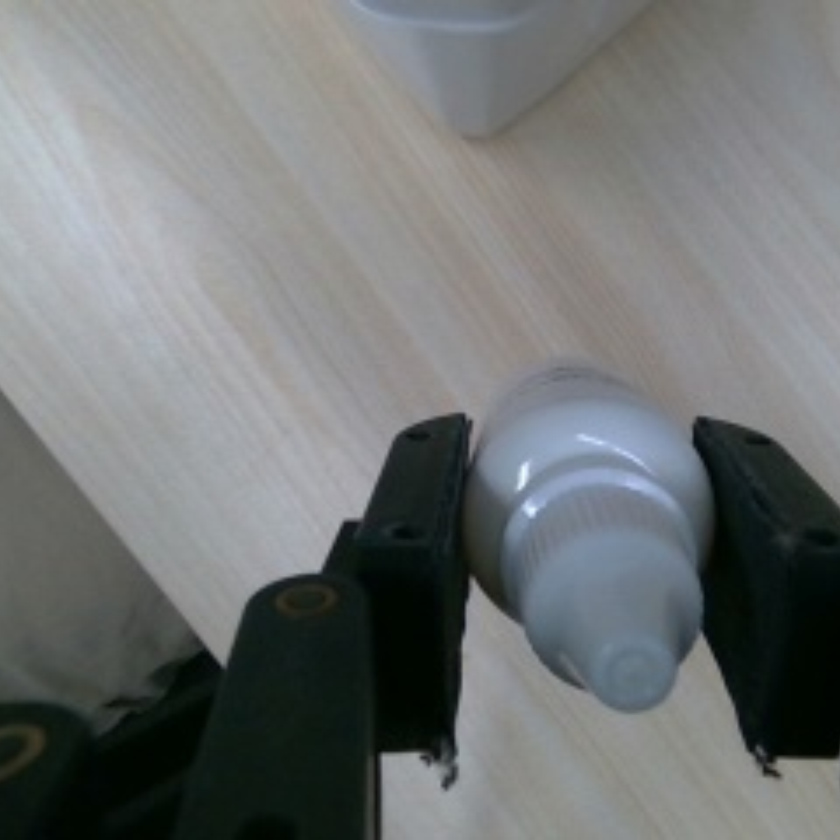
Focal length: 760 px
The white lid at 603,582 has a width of 1.9 cm.
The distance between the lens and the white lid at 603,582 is 7.2 cm.
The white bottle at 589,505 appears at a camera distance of 7.9 cm.
